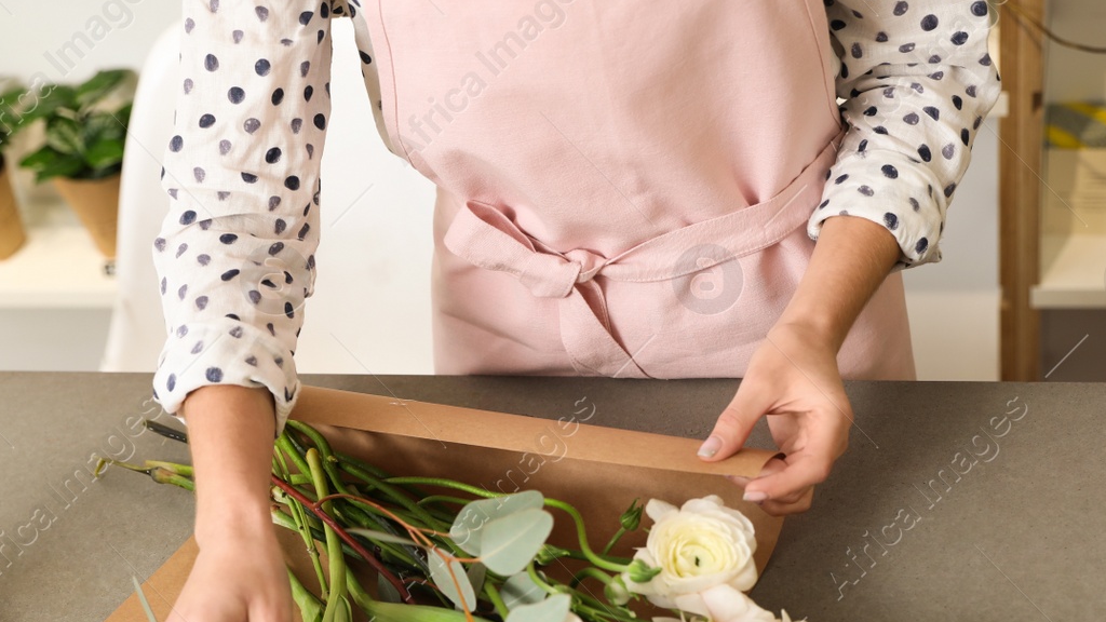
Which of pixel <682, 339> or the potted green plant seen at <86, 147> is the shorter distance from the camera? pixel <682, 339>
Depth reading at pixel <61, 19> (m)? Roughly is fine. It's 1.7m away.
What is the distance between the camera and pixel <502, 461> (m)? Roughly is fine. It's about 0.7m away.
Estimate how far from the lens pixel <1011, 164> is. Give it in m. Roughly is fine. About 1.4m.
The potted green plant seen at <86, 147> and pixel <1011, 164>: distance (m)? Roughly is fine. It comes to 0.9m.
